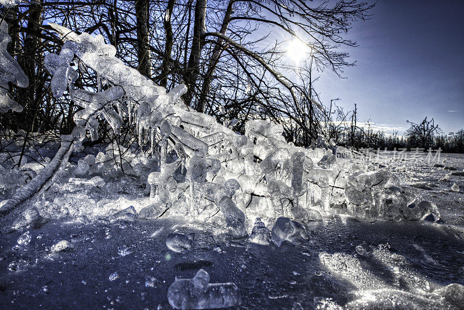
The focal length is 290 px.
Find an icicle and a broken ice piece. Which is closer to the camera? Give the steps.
Icicle: pixel (163, 153), depth ≈ 136.7 cm
Broken ice piece: pixel (288, 232), depth ≈ 94.9 cm
Comparison: 94.9 < 136.7
Closer to the camera: broken ice piece
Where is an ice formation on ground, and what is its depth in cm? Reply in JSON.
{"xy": [179, 241], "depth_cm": 87.3}
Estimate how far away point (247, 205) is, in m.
1.30
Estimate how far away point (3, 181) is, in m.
1.44
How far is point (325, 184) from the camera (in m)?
1.43
